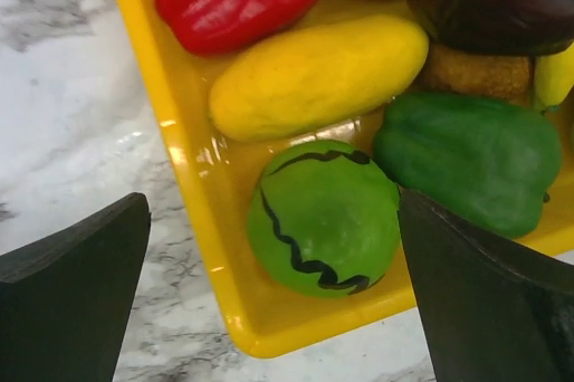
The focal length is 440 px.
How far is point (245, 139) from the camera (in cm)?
23.6
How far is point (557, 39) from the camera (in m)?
0.189
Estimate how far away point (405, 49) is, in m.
0.221
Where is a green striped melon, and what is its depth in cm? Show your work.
Location: (323, 215)
Endpoints: (320, 140), (327, 297)
Apparent size = √((327 - 320)² + (297 - 140)²) = 157 px
True size ≈ 7.6 cm
Distance = focal length · true size / apparent size = 440 · 7.6 / 157 = 21.3 cm
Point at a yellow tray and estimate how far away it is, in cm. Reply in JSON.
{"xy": [178, 153], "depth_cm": 21.0}
